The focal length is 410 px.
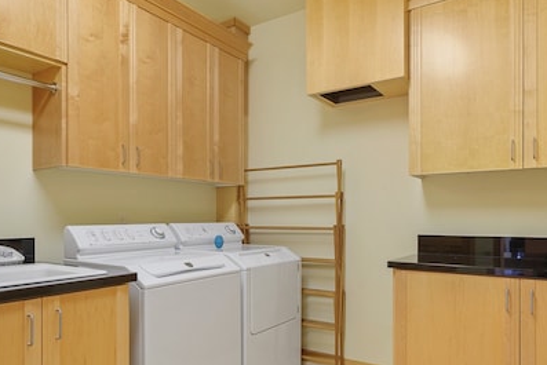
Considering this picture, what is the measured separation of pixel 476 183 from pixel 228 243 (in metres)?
1.67

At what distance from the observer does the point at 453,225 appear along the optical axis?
2.50 meters

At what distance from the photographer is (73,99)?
2.07 metres

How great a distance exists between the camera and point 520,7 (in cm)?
213

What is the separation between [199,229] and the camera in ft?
9.12

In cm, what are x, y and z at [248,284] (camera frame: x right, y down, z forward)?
(-14, 59, 230)

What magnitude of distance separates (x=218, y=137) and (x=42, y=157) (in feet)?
3.87

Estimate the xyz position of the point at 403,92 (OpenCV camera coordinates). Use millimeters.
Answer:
(825, -561, 2680)

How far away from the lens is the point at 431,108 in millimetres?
2328

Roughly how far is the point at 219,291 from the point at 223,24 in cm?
219

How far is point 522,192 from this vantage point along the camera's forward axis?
232 centimetres

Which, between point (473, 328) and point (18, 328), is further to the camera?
point (473, 328)

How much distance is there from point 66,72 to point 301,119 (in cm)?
166

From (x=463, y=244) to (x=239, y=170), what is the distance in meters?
1.64

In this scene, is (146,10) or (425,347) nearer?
(425,347)

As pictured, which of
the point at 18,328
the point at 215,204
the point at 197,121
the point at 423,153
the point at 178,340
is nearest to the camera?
the point at 18,328

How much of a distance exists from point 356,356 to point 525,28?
7.23 feet

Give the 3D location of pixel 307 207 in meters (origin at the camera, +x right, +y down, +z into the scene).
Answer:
(0.26, 0.20, 3.10)

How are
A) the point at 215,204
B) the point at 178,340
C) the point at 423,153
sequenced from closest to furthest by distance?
the point at 178,340 < the point at 423,153 < the point at 215,204

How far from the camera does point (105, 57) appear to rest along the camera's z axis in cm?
223

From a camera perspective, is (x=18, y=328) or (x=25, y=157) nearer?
(x=18, y=328)

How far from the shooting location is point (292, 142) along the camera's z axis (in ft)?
10.5

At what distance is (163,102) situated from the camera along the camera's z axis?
8.36 feet
